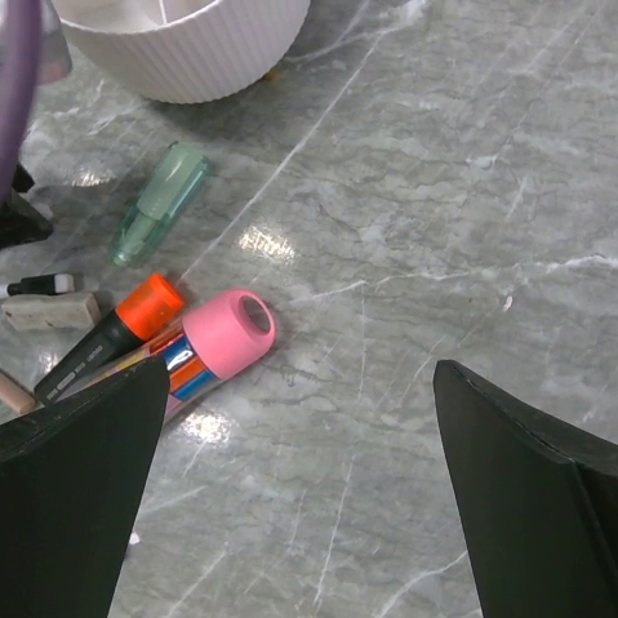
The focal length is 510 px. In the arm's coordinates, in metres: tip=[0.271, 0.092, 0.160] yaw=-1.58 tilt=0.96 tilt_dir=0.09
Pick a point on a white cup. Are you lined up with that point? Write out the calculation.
White cup: pixel (174, 50)
Where the gripper would land, going straight down: (343, 358)
Offset right in the image ~ -0.070 m
Offset up in the image ~ 0.142 m
Image right, in the arm's axes = (cos(yaw), sin(yaw)) = (cos(-1.58), sin(-1.58)) = (-0.009, -1.000)
Image up, in the arm's axes = (-sin(yaw), cos(yaw)) = (1.000, -0.009)
Move = offset right * image right + offset up * image up = -0.070 * (-0.009, -1.000) + 0.142 * (1.000, -0.009) = (0.143, 0.069) m
Goal = tip + move = (0.271, 0.092) + (0.143, 0.069) = (0.414, 0.161) m
Length of the move = sqrt(0.143**2 + 0.069**2) = 0.159 m
Lined up (within 0.02 m)? 0.159 >= 0.02, so no
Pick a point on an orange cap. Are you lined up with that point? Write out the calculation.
Orange cap: pixel (149, 309)
Where the gripper would land, going straight down: (343, 358)
Offset right in the image ~ -0.112 m
Offset up in the image ~ 0.028 m
Image right, in the arm's axes = (cos(yaw), sin(yaw)) = (cos(-1.58), sin(-1.58)) = (-0.009, -1.000)
Image up, in the arm's axes = (-sin(yaw), cos(yaw)) = (1.000, -0.009)
Move = offset right * image right + offset up * image up = -0.112 * (-0.009, -1.000) + 0.028 * (1.000, -0.009) = (0.029, 0.112) m
Goal = tip + move = (0.271, 0.092) + (0.029, 0.112) = (0.300, 0.204) m
Length of the move = sqrt(0.029**2 + 0.112**2) = 0.116 m
Lined up (within 0.02 m)? 0.116 >= 0.02, so no
